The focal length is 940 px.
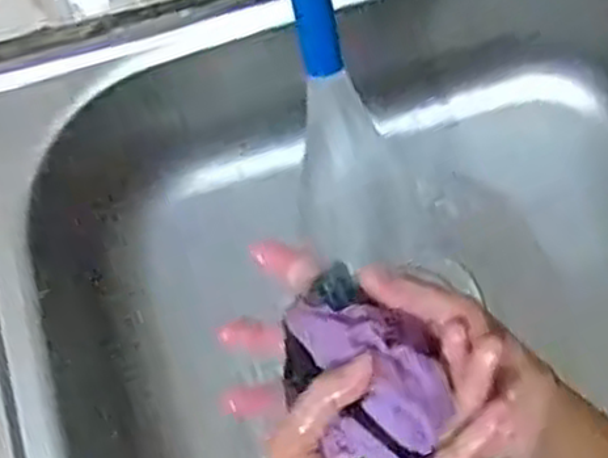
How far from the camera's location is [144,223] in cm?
71.0

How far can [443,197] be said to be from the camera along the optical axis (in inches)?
26.99

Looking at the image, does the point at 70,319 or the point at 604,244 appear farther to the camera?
the point at 604,244

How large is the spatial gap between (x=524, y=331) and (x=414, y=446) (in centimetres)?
26.9

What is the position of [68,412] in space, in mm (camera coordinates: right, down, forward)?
(-137, 108, 563)

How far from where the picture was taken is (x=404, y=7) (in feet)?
2.205

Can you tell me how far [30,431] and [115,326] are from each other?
101mm

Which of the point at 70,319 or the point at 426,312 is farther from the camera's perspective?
the point at 70,319

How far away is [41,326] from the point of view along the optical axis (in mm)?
573

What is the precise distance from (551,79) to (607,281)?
0.481ft

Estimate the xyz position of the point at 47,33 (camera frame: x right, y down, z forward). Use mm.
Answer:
(-153, -117, 605)

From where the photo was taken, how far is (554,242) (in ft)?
2.191

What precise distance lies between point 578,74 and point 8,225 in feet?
1.270

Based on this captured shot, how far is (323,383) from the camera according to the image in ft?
1.428

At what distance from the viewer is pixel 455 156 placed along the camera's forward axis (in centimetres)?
68.6

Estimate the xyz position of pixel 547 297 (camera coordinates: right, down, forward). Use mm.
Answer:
(176, 49, 666)

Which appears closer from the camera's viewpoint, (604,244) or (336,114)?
(336,114)

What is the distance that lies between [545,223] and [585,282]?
51 mm

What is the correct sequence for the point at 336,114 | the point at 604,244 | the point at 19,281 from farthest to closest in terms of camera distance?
the point at 604,244 > the point at 19,281 > the point at 336,114

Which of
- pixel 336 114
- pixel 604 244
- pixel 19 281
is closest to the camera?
pixel 336 114

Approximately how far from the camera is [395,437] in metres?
0.422

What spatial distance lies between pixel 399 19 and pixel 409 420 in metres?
0.347

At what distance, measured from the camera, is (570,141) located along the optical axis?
66.8cm
